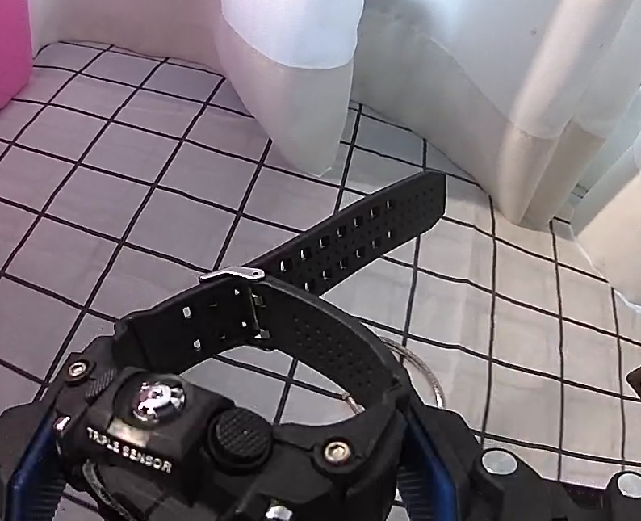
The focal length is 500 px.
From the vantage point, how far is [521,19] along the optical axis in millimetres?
210

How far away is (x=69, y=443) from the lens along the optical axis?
7.6 centimetres

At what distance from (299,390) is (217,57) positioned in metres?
0.228

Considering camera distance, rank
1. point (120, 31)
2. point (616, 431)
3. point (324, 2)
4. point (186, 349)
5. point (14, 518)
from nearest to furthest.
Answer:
point (14, 518) → point (186, 349) → point (324, 2) → point (616, 431) → point (120, 31)

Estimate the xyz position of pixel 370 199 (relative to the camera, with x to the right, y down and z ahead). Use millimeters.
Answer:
(14, -17, 139)

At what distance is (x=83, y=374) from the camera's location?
0.086 metres

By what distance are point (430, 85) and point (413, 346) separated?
16.1 cm

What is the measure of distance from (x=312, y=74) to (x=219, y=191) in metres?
0.078

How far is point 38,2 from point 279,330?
29.3 centimetres

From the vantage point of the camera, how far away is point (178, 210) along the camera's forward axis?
24.0 cm

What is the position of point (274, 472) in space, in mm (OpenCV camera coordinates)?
(-6, 30, 66)

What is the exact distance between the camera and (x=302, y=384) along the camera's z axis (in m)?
0.204

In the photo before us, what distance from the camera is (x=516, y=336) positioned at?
0.245 meters

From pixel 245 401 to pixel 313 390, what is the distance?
29mm

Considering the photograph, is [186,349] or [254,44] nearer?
[186,349]

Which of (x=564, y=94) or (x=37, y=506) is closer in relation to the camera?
(x=37, y=506)

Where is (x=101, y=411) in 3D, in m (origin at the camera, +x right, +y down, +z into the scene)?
(-0.033, 0.024, 0.069)

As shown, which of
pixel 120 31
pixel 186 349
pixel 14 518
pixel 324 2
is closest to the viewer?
pixel 14 518

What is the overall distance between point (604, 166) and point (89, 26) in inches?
14.84

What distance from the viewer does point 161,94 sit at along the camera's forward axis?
289 mm

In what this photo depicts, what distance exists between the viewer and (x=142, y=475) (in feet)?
0.212

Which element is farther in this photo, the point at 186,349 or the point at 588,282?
the point at 588,282

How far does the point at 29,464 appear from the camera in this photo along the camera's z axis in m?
0.070
